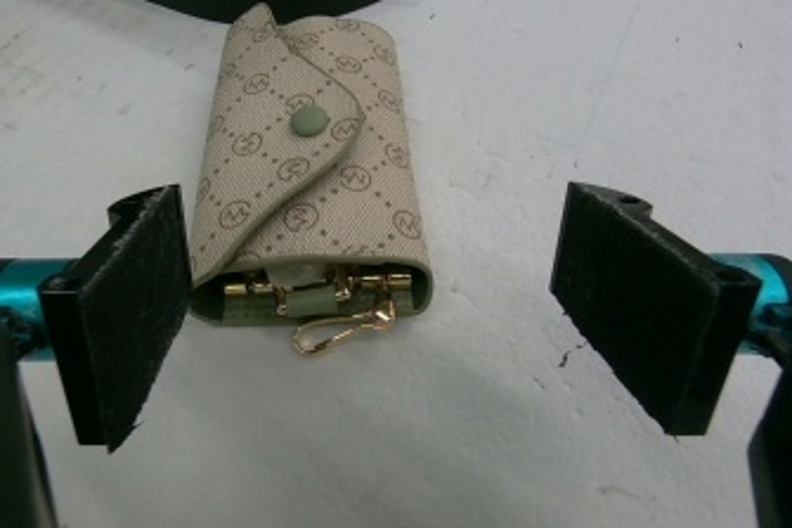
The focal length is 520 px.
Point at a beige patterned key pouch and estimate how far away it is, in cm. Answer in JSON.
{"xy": [308, 237], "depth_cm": 12.2}
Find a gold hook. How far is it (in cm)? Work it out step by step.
Position in the image: (377, 318)
Edge pixels: (294, 346), (393, 307)
Apparent size = √((393 − 294)² + (346 − 307)²) = 106 px
True size ≈ 2.7 cm
Depth = focal length × true size / apparent size = 520 × 2.7 / 106 = 13.2 cm
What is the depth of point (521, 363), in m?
0.128
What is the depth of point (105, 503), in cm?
11.3
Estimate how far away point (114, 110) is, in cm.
19.2
